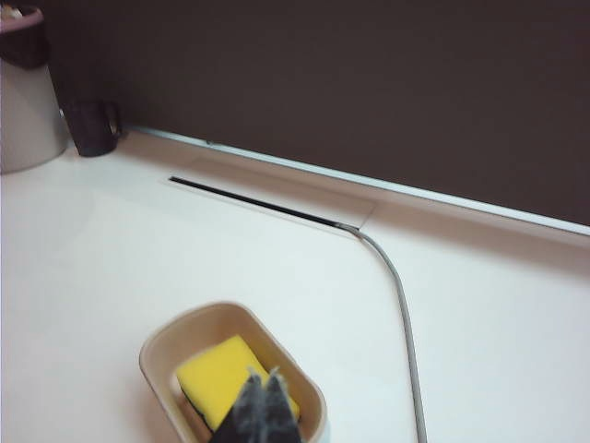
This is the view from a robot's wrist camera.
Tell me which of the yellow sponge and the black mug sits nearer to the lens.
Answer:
yellow sponge
